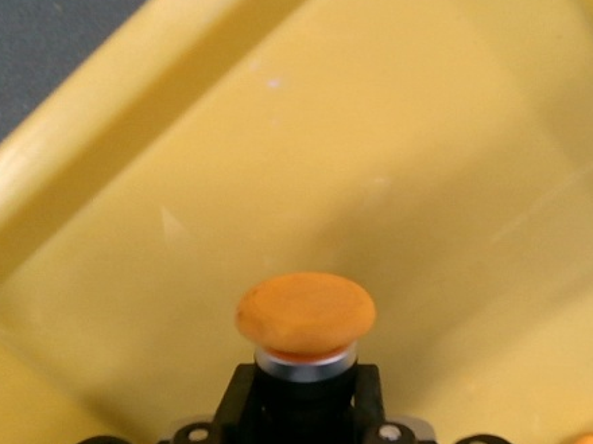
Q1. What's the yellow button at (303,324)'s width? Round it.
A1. 4 cm.

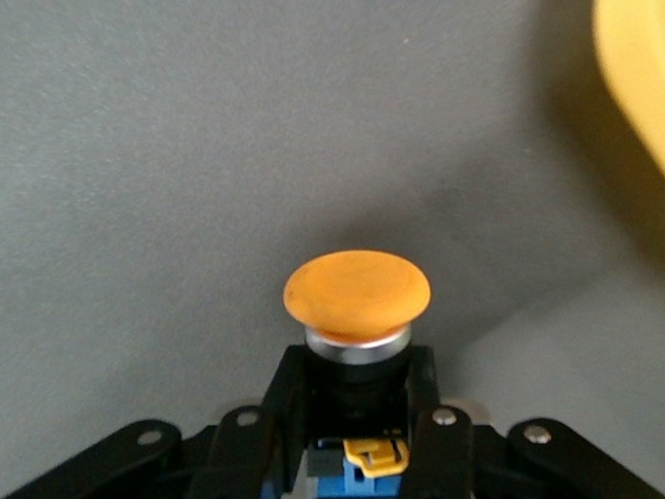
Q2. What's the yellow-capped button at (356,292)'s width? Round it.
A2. 4 cm.

